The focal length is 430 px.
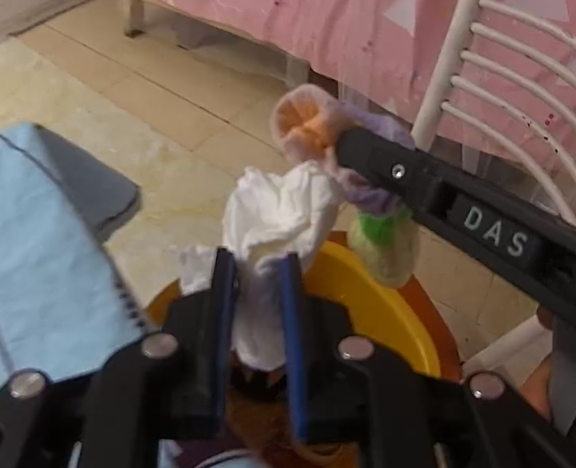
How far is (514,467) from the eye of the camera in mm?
54

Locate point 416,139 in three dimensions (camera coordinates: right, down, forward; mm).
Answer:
(172, -122, 540)

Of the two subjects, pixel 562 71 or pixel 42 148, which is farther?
pixel 562 71

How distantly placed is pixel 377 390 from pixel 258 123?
1435 millimetres

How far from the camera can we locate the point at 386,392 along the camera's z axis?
72mm

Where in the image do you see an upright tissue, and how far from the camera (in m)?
[277,213], 0.125 m

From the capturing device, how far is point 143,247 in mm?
1104

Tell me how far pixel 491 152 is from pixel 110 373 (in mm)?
1215

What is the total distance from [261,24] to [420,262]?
0.907 m

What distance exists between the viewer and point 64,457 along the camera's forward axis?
6.5cm

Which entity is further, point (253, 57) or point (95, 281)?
point (253, 57)

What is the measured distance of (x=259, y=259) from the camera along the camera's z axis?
0.374 ft

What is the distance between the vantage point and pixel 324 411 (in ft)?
0.241

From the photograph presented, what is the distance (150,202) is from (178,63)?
0.737 m

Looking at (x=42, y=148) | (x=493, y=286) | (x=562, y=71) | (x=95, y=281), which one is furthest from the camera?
(x=493, y=286)

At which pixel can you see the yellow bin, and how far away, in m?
(377, 317), 0.380 m

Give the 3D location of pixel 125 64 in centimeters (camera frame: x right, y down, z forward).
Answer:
(-67.5, -69.3, 158.1)

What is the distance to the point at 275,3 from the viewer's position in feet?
4.010

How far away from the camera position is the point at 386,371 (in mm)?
78
